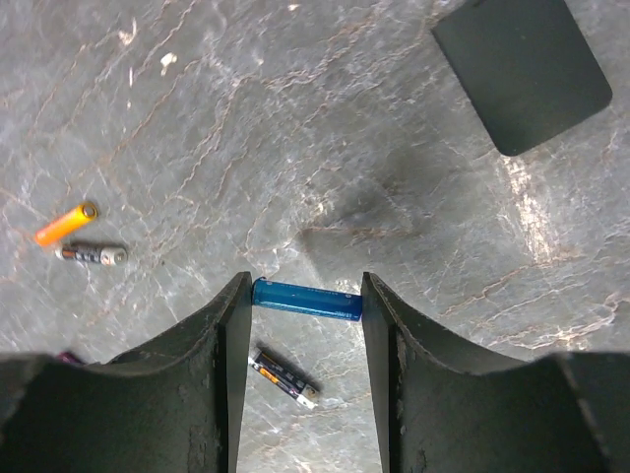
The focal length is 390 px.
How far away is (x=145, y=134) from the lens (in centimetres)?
19.2

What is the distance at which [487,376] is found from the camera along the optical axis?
1.78 inches

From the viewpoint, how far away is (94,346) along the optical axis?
0.794 ft

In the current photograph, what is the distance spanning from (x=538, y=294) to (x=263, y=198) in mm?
125

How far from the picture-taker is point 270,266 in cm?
18.9

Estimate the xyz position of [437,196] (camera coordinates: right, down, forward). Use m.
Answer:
(0.051, -0.017, 0.157)

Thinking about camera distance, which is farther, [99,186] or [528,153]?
[99,186]

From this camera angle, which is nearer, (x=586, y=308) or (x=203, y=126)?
(x=586, y=308)

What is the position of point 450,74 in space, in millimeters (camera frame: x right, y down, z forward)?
(52, -62, 145)

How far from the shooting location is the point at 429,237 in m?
0.162

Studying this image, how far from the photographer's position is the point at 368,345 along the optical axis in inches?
5.31

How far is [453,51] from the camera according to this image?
13.9cm

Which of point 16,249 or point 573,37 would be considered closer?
point 573,37

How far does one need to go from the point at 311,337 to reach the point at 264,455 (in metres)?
0.087

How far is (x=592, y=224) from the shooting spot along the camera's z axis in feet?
0.469

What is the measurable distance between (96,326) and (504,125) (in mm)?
246

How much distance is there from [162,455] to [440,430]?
46 millimetres

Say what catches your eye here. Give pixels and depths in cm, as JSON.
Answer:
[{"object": "orange battery", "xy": [65, 223], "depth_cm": 21.0}, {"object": "dark battery", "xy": [92, 254], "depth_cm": 21.1}, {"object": "blue cylindrical battery", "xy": [307, 301], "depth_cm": 14.9}]
